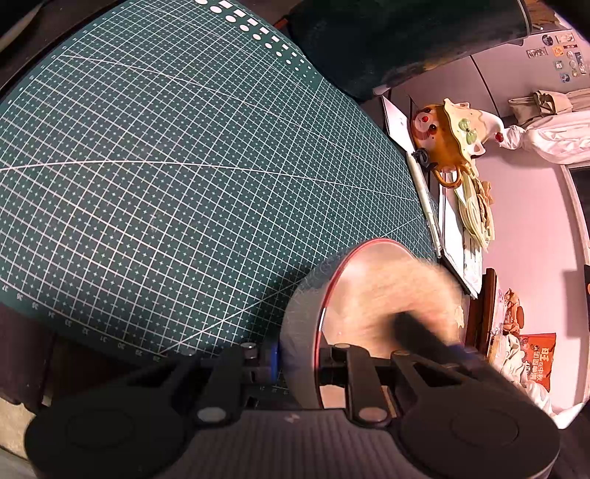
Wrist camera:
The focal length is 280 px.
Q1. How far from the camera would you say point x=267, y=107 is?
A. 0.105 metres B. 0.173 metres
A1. B

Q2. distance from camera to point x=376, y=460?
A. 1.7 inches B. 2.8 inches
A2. A

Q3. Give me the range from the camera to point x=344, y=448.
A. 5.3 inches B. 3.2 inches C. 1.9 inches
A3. C

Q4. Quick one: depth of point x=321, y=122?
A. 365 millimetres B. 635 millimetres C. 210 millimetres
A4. C

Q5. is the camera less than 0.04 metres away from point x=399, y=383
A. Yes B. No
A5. B

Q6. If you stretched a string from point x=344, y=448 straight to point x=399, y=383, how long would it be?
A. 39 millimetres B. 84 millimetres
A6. A

